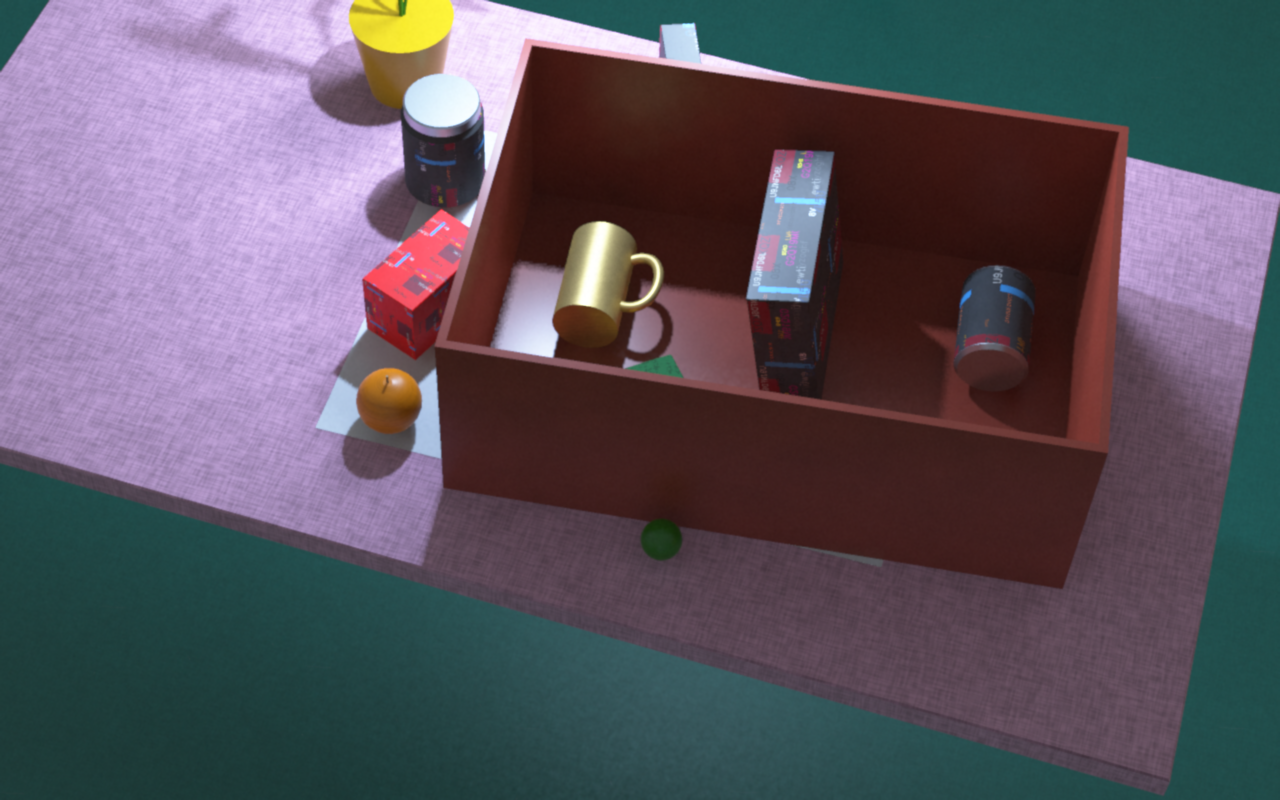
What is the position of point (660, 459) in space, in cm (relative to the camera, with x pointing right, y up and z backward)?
(1.9, -5.5, -213.1)

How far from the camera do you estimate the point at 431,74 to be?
249.8 centimetres

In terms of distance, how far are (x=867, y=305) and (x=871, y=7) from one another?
1.676 m

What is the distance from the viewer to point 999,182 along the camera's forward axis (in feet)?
7.637

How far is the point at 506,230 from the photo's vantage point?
2318 millimetres

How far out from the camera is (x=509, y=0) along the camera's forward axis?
12.895 ft

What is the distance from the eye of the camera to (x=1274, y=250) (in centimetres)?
364.4

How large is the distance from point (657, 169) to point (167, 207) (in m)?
0.520

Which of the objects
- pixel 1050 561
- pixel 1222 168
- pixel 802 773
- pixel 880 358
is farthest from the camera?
pixel 1222 168

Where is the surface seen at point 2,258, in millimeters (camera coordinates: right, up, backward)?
(-660, 146, -2387)

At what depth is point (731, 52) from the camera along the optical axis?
12.704 feet

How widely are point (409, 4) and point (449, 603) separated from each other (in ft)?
3.290

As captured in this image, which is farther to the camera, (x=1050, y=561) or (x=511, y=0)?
(x=511, y=0)

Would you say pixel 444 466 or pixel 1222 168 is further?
pixel 1222 168

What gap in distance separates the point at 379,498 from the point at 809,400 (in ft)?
1.484

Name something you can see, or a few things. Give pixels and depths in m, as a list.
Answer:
- can (995, 328): 2.275 m
- box (796, 274): 2.184 m

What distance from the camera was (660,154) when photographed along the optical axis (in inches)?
93.76

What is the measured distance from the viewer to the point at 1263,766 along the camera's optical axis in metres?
3.086
